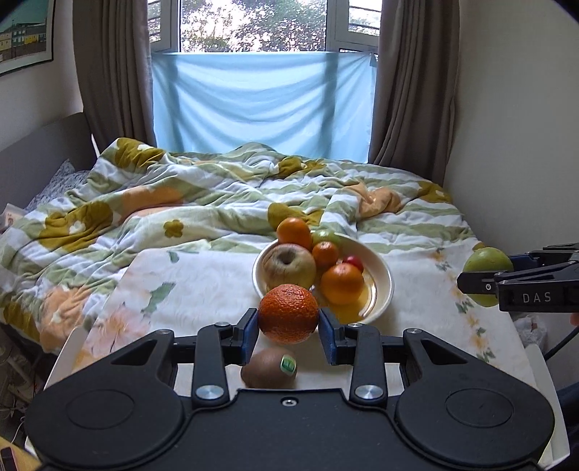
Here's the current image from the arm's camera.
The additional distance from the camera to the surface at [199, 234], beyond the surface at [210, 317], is 42.9 centimetres.
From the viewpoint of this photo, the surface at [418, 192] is 103.3 centimetres away.
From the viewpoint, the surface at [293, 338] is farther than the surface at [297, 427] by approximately 8.4 centimetres.
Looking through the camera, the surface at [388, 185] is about 109.2 centimetres away.
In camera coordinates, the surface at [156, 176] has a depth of 88.7 centimetres.
